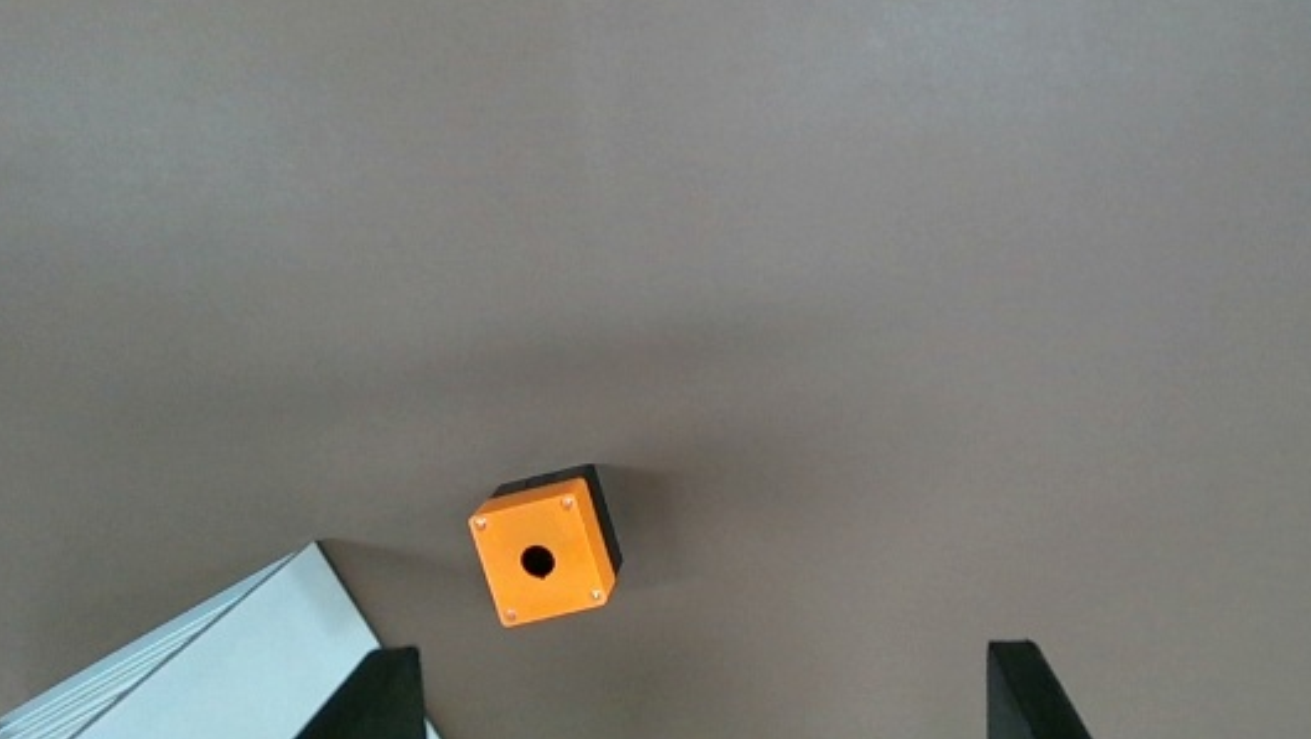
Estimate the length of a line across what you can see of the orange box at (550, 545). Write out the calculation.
Physical size ~ 8.8 cm
Endpoints: (481, 563), (614, 530)
Size in the image = sqrt((614 - 481)**2 + (563 - 530)**2) = 137 px
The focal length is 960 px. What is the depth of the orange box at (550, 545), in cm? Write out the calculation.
Depth = focal length * physical size / size in the image = 960 * 8.8 / 137 = 61.7 cm
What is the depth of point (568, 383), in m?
0.660
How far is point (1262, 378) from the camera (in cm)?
64.1
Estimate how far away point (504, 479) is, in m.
0.673
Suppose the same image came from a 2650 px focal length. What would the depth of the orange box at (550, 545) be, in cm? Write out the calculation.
Depth = focal length * physical size / size in the image = 2650 * 8.8 / 137 = 170.2 cm
